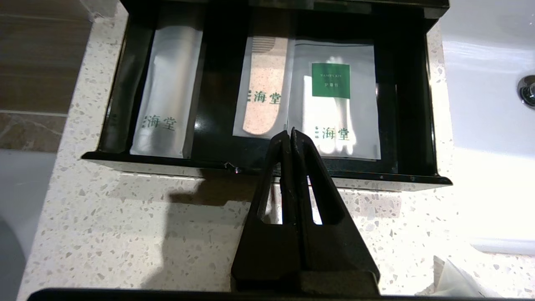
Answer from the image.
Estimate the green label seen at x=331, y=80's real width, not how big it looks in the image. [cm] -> 3.2 cm wide.
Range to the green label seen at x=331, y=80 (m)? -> The camera is 0.226 m from the green label seen at x=331, y=80.
